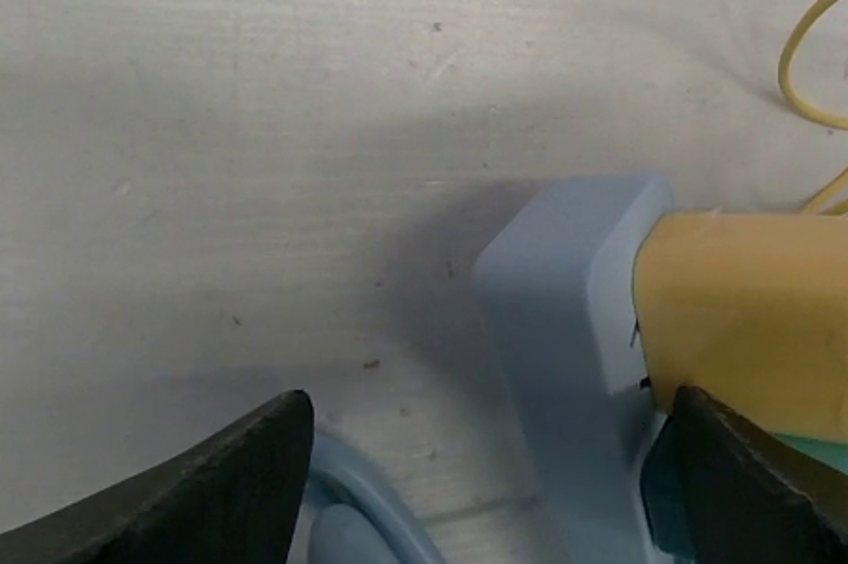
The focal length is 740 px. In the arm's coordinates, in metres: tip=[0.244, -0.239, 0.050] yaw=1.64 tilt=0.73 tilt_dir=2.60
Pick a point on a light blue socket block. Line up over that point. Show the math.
Light blue socket block: at (553, 277)
Spot straight below the gripper: (424, 339)
Error right in the image ≈ 0.007 m
Error up in the image ≈ 0.028 m
Image right, in the arm's axes = (cos(yaw), sin(yaw)) = (cos(1.64), sin(1.64)) = (-0.069, 0.998)
Image up, in the arm's axes = (-sin(yaw), cos(yaw)) = (-0.998, -0.069)
Move = error right × image right + error up × image up = 0.007 × (-0.069, 0.998) + 0.028 × (-0.998, -0.069) = (-0.028, 0.005) m
Target = tip + move = (0.244, -0.239) + (-0.028, 0.005) = (0.216, -0.234) m
Length of the move = √((-0.028)² + 0.005²) = 0.028 m
Lined up to begin with (within 0.02 m)? 0.028 ≥ 0.02, so no
